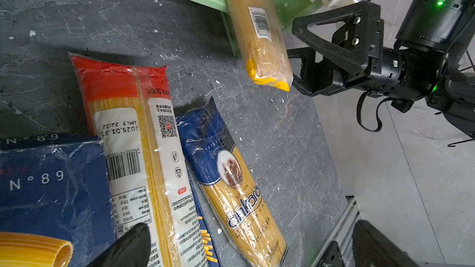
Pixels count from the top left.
[request] A tight bounding box around the red spaghetti pack located at (143, 145) must grow to also include the yellow spaghetti pack located at (252, 17). Which side edge has to be pushed outward, the right or left one?
[reply] Right.
[request] To pan the camera from the yellow spaghetti pack located at (252, 17) toward the red spaghetti pack located at (143, 145), which way should it not turn, right or left?
[reply] Right.
